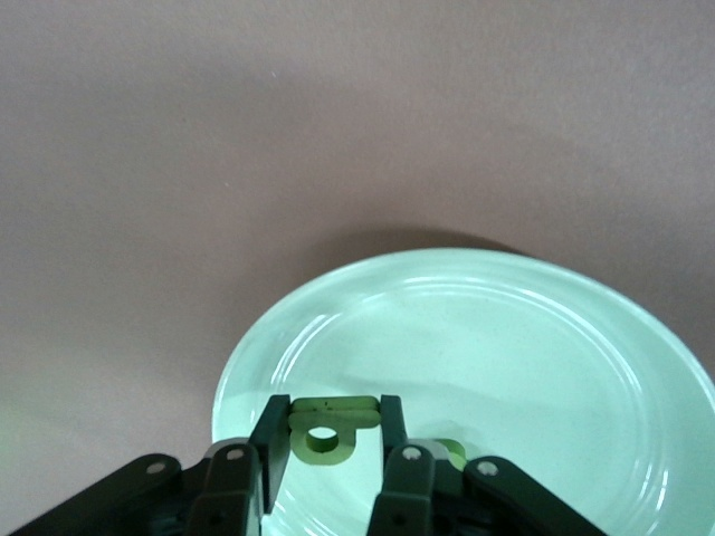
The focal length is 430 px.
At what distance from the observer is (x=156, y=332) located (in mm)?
204

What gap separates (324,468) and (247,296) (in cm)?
9.2

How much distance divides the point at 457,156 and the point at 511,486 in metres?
0.105

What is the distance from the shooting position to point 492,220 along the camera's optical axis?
15.8cm

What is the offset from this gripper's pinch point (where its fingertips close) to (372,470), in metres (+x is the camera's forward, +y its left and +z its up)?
(0.042, -0.016, -0.032)

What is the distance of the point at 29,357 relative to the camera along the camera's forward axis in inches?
8.86

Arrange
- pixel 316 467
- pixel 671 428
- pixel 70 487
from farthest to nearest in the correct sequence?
pixel 70 487
pixel 316 467
pixel 671 428

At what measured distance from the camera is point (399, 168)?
15.7 cm

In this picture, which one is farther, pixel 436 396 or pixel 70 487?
pixel 70 487

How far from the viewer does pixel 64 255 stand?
0.198 m

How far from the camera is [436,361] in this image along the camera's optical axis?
7.02 inches

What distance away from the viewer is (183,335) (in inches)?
7.95

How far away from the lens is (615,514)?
7.23 inches

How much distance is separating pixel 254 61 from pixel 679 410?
0.642 ft

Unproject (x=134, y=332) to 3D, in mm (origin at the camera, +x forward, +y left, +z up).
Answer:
(207, 109, -29)

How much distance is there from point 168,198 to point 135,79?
45 mm

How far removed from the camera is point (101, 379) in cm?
22.1

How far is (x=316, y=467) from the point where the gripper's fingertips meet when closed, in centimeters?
4.9

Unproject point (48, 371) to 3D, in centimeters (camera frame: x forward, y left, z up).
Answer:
(22.6, 16.5, -5.2)

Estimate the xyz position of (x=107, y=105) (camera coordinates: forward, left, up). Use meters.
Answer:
(0.168, 0.099, 0.066)

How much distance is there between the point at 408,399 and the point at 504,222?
8.5 cm

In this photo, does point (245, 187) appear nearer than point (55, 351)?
Yes

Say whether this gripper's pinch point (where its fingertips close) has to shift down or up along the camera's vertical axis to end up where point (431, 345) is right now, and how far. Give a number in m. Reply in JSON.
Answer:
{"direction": "up", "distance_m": 0.033}

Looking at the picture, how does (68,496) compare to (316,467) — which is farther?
(68,496)

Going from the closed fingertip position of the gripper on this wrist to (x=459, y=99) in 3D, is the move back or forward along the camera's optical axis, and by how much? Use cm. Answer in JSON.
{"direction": "back", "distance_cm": 1.9}

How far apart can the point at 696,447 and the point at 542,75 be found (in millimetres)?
141

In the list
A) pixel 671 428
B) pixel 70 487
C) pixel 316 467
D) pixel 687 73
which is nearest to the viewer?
pixel 687 73
